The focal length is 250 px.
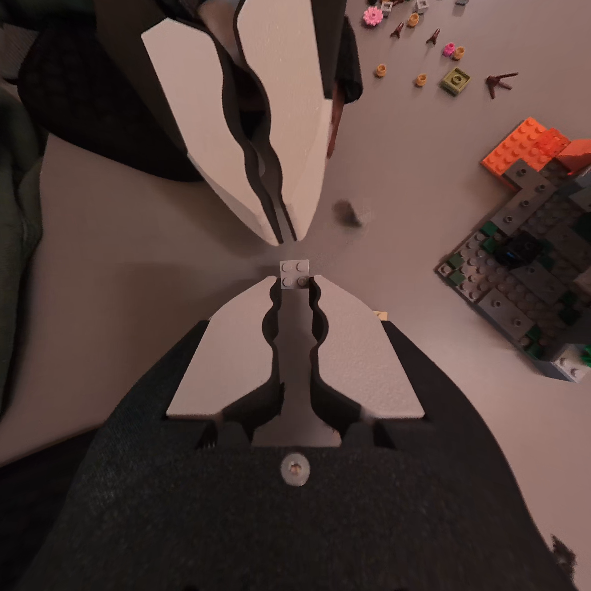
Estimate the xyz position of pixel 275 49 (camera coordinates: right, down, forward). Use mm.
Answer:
(-7, -88, 88)

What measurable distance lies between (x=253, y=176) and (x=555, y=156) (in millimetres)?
212

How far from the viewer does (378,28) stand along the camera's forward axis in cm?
19.7

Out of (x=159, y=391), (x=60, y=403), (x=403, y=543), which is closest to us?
(x=403, y=543)

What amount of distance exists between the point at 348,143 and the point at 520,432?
226mm

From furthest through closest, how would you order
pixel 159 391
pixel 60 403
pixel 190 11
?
1. pixel 60 403
2. pixel 190 11
3. pixel 159 391

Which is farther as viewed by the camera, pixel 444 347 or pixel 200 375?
pixel 444 347

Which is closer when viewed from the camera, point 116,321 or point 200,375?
point 200,375

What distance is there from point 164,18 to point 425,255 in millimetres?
177

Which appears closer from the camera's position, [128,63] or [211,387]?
[211,387]

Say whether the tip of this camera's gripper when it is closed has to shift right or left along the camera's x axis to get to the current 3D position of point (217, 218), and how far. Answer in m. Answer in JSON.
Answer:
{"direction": "left", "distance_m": 0.058}

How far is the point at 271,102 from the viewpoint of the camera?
95 mm

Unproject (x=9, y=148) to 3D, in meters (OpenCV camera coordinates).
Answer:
(-0.222, -0.114, 0.192)

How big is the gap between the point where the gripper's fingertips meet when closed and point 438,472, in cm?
10.7

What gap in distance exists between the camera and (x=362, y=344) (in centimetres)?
8.4

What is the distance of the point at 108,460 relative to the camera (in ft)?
0.18

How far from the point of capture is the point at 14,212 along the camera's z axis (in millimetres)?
167

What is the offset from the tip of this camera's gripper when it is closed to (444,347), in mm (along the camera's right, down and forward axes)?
(99, 43, 20)

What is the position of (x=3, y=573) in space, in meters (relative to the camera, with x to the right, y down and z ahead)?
(-0.166, 0.158, 0.141)

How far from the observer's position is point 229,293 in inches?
6.94

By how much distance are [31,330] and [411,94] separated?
1.087 feet

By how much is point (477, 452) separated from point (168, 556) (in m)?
0.06

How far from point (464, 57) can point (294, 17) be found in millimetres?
189

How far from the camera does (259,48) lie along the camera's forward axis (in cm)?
8.9

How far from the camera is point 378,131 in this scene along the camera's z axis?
0.19 metres

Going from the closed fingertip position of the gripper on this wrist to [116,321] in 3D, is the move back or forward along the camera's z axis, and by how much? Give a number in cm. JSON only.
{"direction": "forward", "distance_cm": 3.3}

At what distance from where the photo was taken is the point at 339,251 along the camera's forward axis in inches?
6.94
